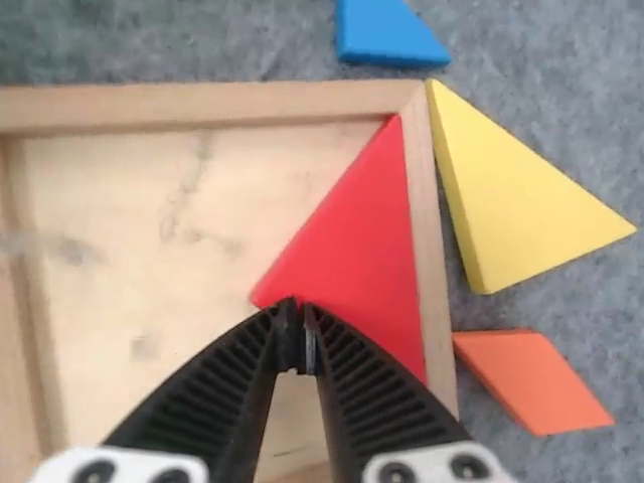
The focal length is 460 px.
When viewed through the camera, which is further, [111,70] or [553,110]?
[553,110]

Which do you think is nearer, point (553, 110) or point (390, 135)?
point (390, 135)

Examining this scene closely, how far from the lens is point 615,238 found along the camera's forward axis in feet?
0.574

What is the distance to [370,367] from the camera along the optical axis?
0.338 feet

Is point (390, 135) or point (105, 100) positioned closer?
point (105, 100)

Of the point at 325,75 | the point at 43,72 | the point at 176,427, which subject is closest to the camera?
the point at 176,427

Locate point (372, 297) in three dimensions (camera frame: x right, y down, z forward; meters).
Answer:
(0.018, 0.019, 0.149)

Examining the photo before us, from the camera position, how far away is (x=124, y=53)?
0.403 ft

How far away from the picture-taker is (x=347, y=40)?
140 millimetres

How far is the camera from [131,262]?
13.2 centimetres

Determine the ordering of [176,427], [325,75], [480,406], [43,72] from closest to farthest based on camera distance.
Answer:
[176,427] < [43,72] < [325,75] < [480,406]

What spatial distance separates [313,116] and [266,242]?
0.042 meters

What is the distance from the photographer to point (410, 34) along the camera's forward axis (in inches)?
5.85

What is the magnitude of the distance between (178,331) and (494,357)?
0.104m

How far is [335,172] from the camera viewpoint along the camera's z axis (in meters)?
0.151

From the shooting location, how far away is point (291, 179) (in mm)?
147

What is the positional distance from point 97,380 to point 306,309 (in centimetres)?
6.2

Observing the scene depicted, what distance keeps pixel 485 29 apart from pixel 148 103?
115 mm

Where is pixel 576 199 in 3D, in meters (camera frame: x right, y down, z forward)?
(0.095, -0.014, 0.169)

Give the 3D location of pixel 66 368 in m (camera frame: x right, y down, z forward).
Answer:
(-0.070, 0.036, 0.128)

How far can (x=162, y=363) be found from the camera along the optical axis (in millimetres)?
135

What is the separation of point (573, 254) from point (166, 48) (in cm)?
15.2
